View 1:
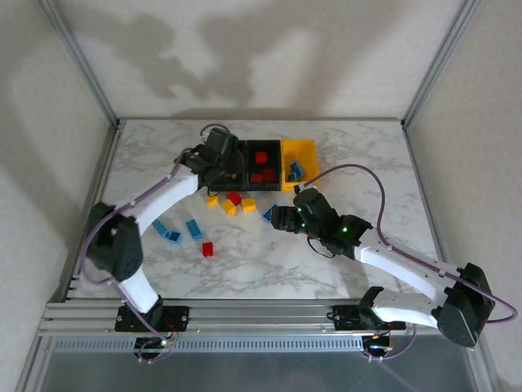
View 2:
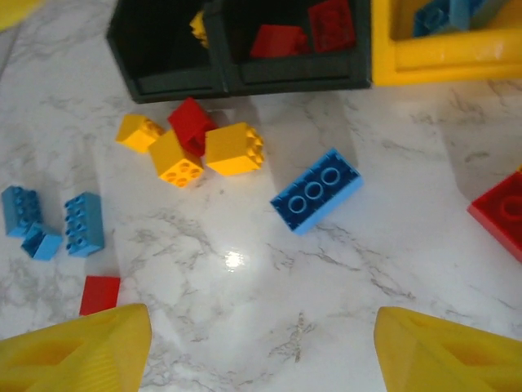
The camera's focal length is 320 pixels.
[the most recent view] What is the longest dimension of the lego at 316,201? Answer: approximately 2.5 in
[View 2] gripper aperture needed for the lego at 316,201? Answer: approximately 1.4 in
